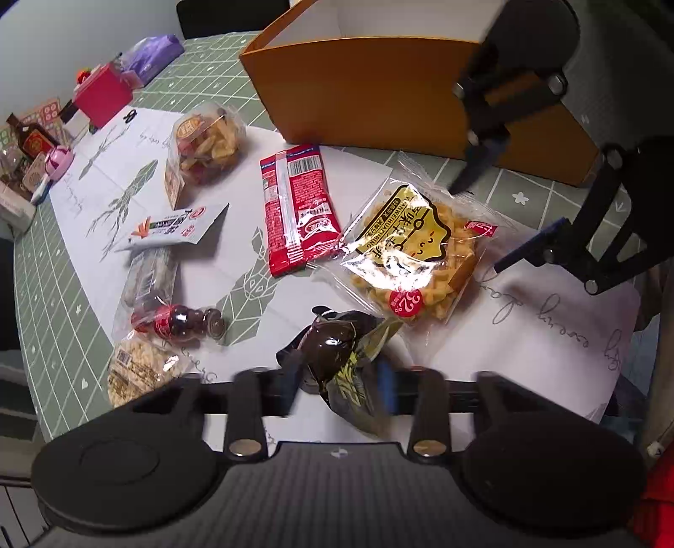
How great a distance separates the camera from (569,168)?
195 millimetres

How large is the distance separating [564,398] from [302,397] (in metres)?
0.18

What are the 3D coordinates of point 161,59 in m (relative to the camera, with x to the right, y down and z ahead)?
(-0.436, -0.551, 0.540)

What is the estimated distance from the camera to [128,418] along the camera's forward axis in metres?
0.06

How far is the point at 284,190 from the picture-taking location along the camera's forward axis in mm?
263

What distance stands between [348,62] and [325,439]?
0.864 feet

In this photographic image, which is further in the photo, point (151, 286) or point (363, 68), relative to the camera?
point (151, 286)

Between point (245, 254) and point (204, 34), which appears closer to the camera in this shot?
point (245, 254)

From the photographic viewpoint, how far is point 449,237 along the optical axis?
0.610 feet

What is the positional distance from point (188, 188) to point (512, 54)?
1.087 ft

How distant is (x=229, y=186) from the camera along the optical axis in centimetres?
30.0

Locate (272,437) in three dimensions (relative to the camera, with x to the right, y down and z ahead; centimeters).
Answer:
(-4.6, 10.8, 19.8)

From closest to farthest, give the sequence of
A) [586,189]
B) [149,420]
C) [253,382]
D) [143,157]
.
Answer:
1. [149,420]
2. [253,382]
3. [586,189]
4. [143,157]

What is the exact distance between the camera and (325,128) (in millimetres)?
265

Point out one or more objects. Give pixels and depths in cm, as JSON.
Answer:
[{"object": "dark chocolate packet", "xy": [337, 354], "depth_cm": 14.0}, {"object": "white runner", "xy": [527, 337], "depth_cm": 17.9}]

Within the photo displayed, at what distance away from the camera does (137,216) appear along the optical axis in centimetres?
33.2

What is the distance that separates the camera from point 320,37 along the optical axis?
29.4cm

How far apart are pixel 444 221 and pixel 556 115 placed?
0.398 ft
